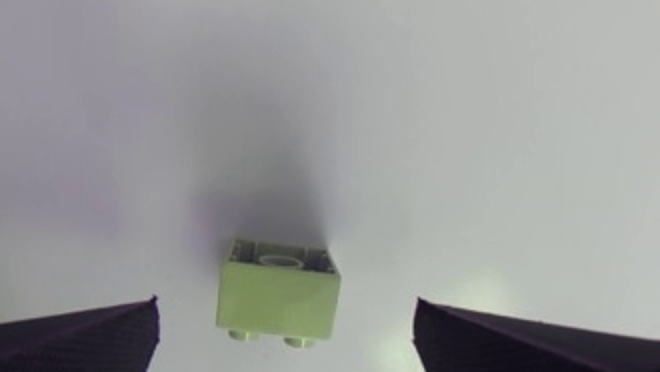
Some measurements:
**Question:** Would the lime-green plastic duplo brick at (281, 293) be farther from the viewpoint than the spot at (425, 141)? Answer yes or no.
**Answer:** No

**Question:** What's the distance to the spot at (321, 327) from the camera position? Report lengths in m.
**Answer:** Approximately 0.12 m

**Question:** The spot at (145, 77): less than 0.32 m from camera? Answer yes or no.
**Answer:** Yes

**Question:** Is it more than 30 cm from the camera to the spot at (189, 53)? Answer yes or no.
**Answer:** No

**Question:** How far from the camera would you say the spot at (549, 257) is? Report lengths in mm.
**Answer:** Approximately 159 mm

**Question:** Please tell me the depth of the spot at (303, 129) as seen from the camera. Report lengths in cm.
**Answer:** Approximately 14 cm

